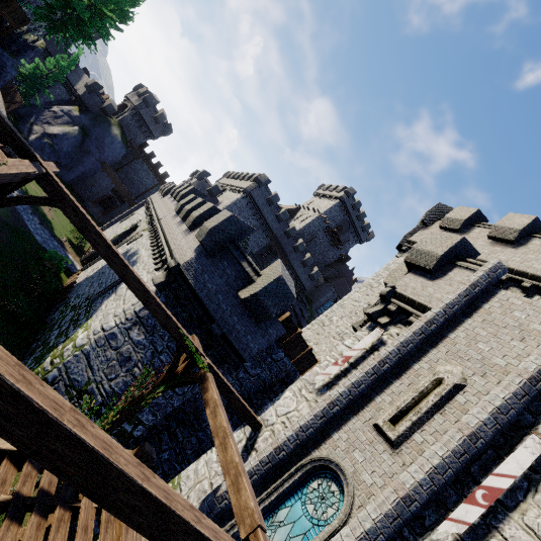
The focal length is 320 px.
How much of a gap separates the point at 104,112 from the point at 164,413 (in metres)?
47.1

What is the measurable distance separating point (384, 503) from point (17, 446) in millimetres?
7303

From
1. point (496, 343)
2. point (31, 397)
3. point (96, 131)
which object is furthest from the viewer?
point (96, 131)

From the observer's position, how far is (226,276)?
13.4m

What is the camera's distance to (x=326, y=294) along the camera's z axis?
5720 cm

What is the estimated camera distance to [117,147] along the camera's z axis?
46.6 m

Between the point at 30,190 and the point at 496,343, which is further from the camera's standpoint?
the point at 30,190

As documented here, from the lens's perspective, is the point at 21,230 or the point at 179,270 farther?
the point at 21,230

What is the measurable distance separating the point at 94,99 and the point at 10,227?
32.8 meters

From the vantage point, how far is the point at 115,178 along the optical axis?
46915 mm

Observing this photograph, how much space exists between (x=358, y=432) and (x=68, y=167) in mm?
48338

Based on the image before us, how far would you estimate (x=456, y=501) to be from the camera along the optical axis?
7.07m

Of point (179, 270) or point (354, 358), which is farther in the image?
point (179, 270)

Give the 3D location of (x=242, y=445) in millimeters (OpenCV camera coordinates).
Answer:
(-918, 5590, 10705)

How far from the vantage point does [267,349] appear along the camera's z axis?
15137 mm

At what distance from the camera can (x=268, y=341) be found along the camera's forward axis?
45.3 feet

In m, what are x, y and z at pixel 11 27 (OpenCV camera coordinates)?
(-20.18, -18.94, 24.00)

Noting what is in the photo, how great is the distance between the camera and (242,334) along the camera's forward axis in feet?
43.4

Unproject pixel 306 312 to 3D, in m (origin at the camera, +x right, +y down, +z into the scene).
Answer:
(6.22, 7.16, 56.17)

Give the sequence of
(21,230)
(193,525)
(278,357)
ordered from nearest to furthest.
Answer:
(193,525), (278,357), (21,230)

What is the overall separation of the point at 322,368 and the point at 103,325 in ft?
30.2

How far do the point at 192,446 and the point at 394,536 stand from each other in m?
9.27

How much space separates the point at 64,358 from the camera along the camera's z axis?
13.3 m
